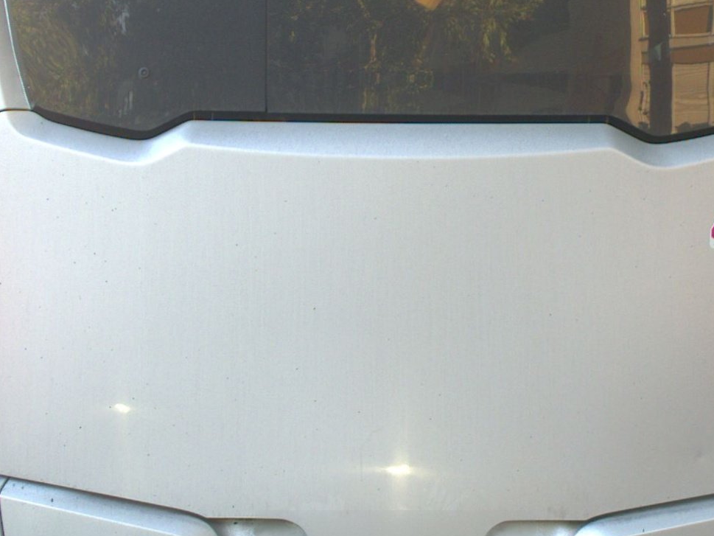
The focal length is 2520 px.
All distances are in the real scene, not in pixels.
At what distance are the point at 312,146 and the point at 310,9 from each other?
35 cm

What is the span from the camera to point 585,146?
21.3ft

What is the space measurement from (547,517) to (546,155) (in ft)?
3.03

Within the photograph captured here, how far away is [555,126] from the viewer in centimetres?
652

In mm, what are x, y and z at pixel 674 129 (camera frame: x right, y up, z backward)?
(818, 353, -6538)

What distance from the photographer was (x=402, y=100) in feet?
21.2

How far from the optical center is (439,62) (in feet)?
21.3

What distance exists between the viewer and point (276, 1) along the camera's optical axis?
21.1 feet

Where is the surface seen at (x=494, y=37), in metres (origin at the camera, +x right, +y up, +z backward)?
(0.35, 0.59, -6.47)

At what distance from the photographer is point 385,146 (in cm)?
644

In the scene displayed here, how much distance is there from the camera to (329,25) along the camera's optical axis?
6.48 m

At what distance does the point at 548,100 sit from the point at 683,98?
0.35 m

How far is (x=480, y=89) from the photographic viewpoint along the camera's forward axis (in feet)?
21.3

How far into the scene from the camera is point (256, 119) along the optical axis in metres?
6.46

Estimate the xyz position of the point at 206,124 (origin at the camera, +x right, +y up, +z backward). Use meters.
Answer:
(-0.39, 0.37, -6.47)

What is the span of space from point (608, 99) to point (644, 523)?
109cm

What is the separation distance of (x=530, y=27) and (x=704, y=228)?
2.23 ft

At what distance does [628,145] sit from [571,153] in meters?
0.21
